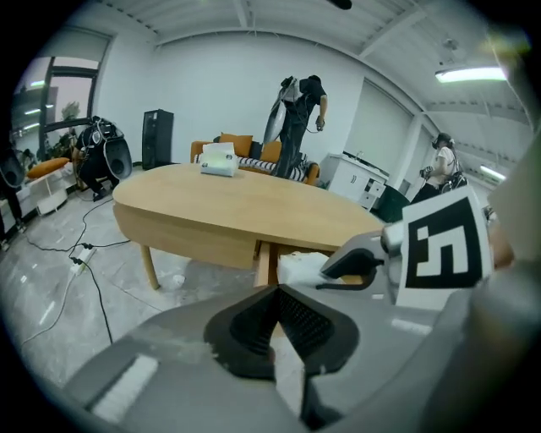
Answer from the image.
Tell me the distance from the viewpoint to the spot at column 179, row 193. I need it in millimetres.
~260 millimetres
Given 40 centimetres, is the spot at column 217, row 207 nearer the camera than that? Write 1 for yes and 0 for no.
1
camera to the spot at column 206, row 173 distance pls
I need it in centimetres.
~43.1 centimetres
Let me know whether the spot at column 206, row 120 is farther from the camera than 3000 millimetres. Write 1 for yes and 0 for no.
0
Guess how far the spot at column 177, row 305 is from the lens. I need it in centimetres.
~38.2 centimetres
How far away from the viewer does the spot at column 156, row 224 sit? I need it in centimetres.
~19.5 centimetres
